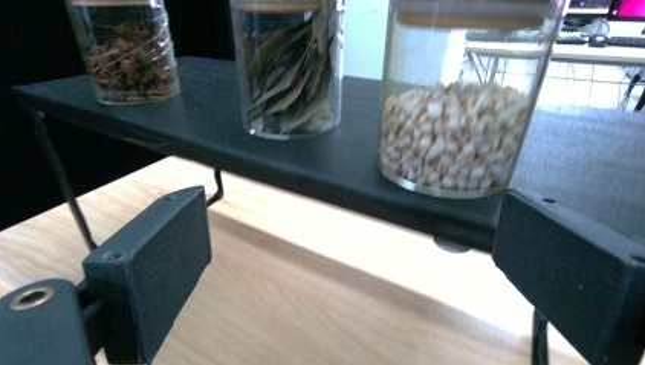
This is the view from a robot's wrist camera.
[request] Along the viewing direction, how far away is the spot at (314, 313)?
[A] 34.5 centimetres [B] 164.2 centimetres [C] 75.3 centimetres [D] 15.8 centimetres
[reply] [A] 34.5 centimetres
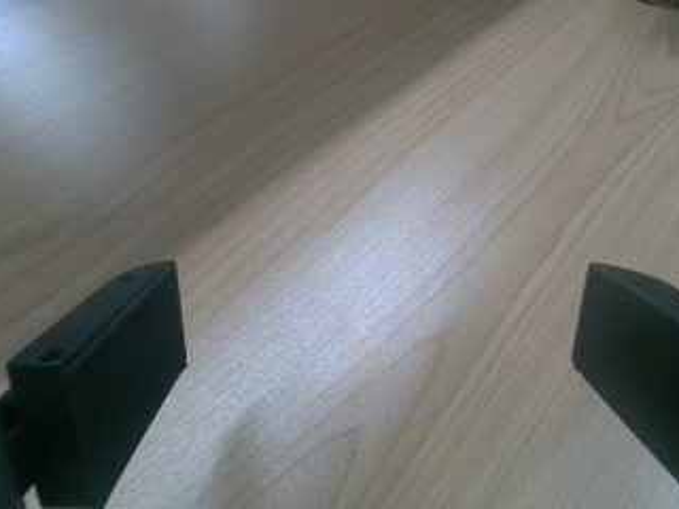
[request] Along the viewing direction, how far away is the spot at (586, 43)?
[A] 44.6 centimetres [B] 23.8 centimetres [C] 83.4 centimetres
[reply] [B] 23.8 centimetres
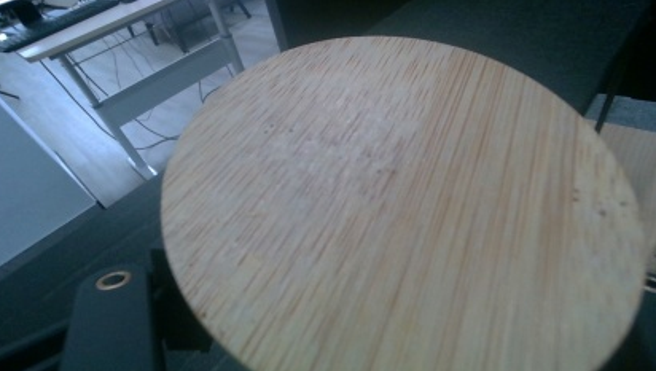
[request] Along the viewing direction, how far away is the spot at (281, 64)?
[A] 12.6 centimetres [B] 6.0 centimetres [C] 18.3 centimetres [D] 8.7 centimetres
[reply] [B] 6.0 centimetres
